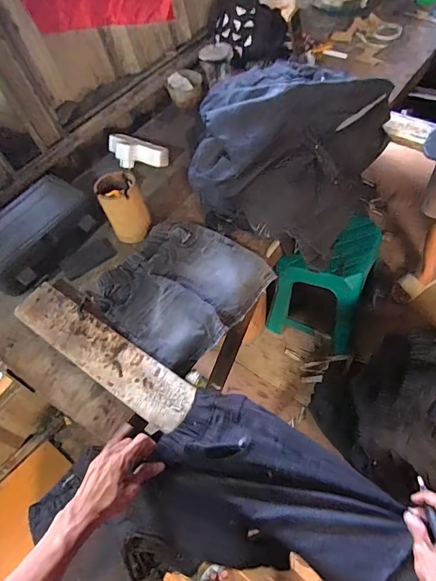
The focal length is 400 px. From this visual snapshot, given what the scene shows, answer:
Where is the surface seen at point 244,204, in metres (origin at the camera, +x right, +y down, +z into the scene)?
(0.063, -0.190, 0.931)

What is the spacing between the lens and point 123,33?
1.317 metres

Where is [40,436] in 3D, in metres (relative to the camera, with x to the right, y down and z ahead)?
(-0.748, 0.630, 1.723)

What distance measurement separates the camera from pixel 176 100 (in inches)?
55.57

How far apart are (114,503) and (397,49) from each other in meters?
1.604

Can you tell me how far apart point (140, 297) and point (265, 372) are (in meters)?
0.948

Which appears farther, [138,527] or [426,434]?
[138,527]

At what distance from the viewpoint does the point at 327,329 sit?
1.663 meters

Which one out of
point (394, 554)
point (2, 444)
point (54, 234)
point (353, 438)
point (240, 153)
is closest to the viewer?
point (394, 554)

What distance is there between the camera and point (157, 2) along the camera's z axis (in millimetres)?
1396

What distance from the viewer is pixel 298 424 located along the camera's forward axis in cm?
154.5

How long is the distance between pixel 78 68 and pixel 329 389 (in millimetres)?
1365

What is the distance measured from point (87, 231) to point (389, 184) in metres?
1.832

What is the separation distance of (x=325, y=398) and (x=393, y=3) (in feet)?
5.071

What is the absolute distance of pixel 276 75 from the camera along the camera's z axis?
0.957m

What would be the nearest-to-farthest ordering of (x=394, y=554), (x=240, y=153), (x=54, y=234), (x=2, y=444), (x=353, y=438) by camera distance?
(x=394, y=554), (x=240, y=153), (x=54, y=234), (x=353, y=438), (x=2, y=444)

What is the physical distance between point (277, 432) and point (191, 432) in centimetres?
14.2

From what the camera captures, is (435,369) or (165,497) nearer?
(435,369)

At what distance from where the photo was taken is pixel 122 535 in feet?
3.780

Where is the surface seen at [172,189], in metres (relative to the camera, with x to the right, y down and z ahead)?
(-0.116, -0.261, 1.109)

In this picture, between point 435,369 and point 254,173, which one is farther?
point 435,369

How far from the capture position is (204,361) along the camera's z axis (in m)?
1.738

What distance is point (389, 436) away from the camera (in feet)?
3.420
